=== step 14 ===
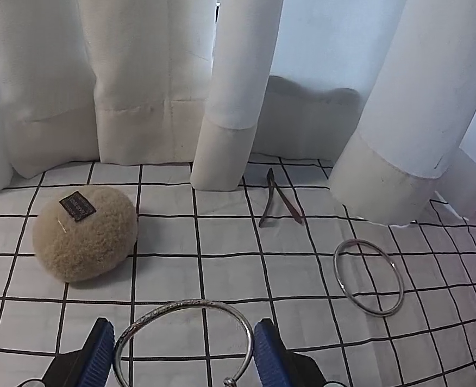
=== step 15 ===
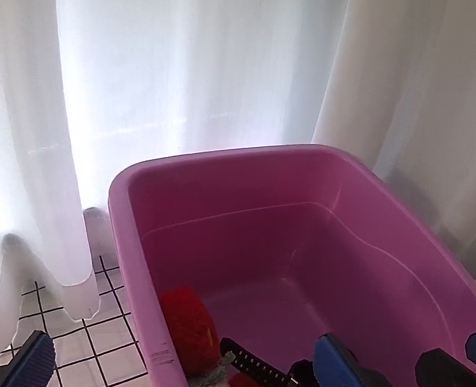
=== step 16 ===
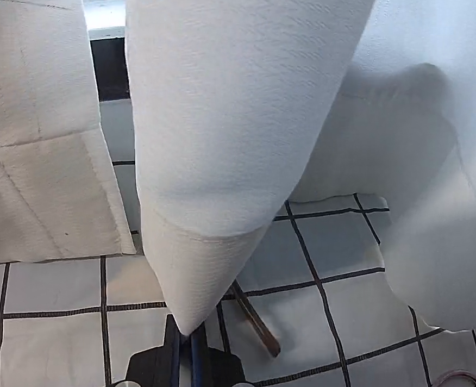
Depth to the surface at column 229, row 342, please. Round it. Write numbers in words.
Five inches
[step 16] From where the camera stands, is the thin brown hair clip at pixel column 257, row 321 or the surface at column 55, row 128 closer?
The surface at column 55, row 128
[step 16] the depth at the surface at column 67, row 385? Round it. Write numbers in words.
Four inches
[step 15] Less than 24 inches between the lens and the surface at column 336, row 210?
Yes
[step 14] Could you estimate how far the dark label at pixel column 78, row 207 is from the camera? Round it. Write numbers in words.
Eight inches
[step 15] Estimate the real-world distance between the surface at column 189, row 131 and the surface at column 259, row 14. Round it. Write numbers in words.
Five inches
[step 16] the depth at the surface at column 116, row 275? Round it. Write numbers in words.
Six inches
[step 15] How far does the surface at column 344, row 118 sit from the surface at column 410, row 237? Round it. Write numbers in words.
Six inches
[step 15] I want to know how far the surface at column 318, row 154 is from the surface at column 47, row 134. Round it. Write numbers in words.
Ten inches
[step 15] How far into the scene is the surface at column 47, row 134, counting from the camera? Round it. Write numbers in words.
Eight inches
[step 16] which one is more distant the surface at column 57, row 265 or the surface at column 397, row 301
The surface at column 397, row 301
